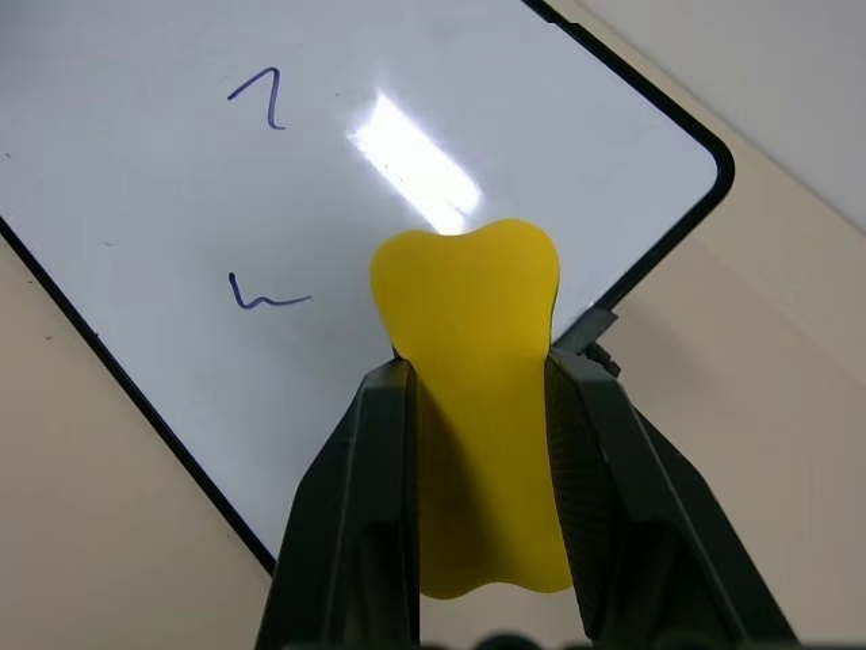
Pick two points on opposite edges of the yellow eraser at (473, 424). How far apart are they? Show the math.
Physical size: about 6.6 cm
Opposite edges: (462, 234), (484, 584)
Apparent size = sqrt((484 - 462)^2 + (584 - 234)^2) = 351 px
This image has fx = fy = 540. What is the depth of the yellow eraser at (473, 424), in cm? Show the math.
Depth = focal length * physical size / apparent size = 540 * 6.6 / 351 = 10.2 cm
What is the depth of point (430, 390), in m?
0.10
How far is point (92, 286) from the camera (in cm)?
16.9
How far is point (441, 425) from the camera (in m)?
0.10
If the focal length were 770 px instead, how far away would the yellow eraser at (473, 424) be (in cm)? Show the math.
Depth = focal length * physical size / apparent size = 770 * 6.6 / 351 = 14.5 cm
